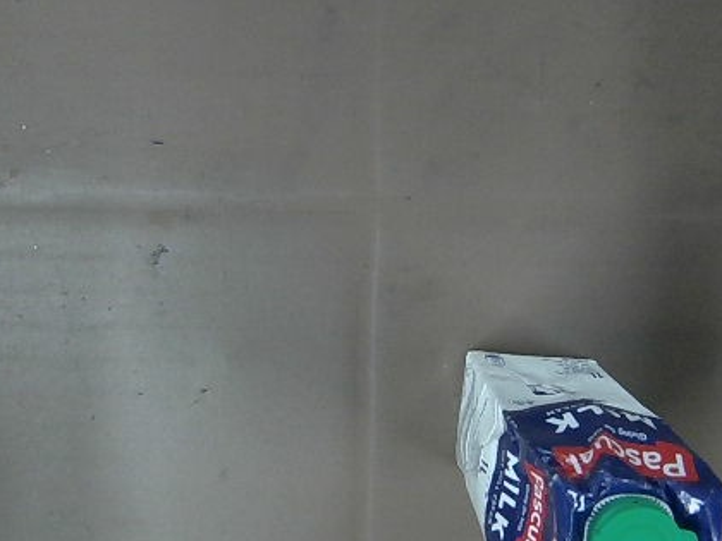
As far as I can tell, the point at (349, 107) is 44 cm from the camera.
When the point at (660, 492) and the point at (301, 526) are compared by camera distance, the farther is the point at (301, 526).
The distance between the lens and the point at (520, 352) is 46 cm.
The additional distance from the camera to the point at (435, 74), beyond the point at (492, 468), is 8 cm.
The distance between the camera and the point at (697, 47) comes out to 43 cm.
